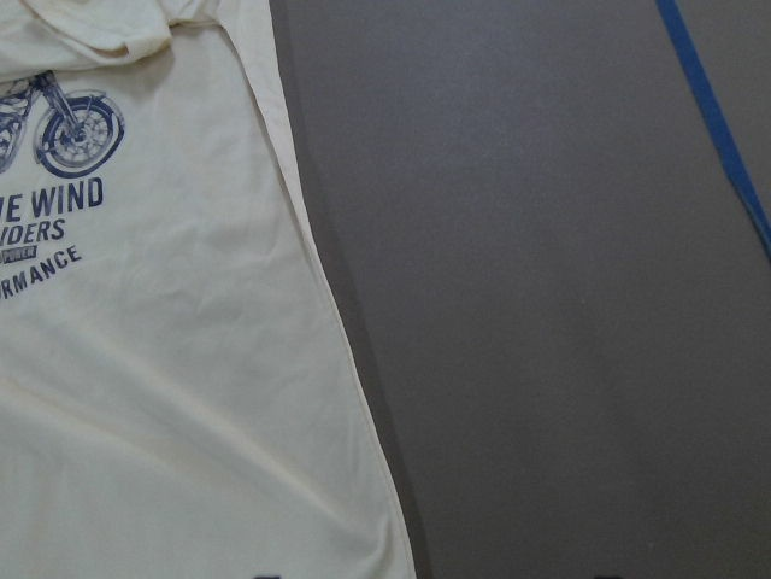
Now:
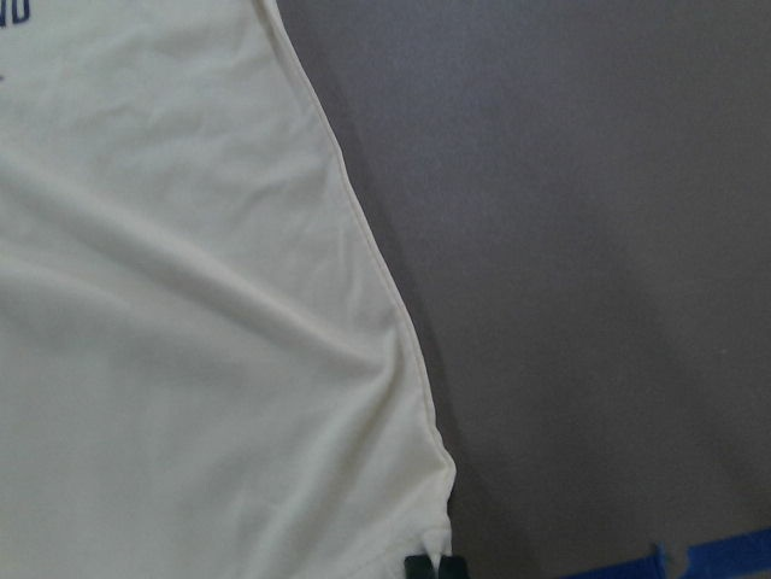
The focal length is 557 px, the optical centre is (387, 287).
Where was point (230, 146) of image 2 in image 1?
[264, 335]
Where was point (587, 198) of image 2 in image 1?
[546, 406]
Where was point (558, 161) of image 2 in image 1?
[526, 371]
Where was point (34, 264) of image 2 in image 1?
[105, 430]
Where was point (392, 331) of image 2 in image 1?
[386, 515]
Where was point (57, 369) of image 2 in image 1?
[122, 522]
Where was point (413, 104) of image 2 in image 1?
[413, 309]
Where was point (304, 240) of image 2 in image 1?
[319, 426]
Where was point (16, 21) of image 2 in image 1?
[91, 205]
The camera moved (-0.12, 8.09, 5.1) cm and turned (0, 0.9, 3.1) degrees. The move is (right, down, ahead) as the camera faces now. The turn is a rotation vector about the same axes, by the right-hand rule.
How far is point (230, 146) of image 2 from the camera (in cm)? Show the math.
Same point in image 1: (264, 335)
Lens distortion: small
With the camera's turn undone = (264, 335) rotated by (0, -0.9, -3.1) degrees = (258, 342)
Shift in y = 342 - 146 = 196 px
Pixels from centre = 342 - 287 = 55 px
Depth = (focal length × move down - pixels from centre × move ahead) / shift = (557 × 8.09 - 55 × 5.1) / 196 = (4506.13 - 280.5) / 196 = 4225.63 / 196 = 21.6 cm
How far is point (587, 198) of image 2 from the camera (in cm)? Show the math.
Same point in image 1: (546, 406)
Lens distortion: small
With the camera's turn undone = (546, 406) rotated by (0, -0.9, -3.1) degrees = (543, 397)
Shift in y = 397 - 198 = 199 px
Pixels from centre = 397 - 287 = 110 px
Depth = (focal length × move down - pixels from centre × move ahead) / shift = (557 × 8.09 - 110 × 5.1) / 199 = (4506.13 - 561) / 199 = 3945.13 / 199 = 19.8 cm
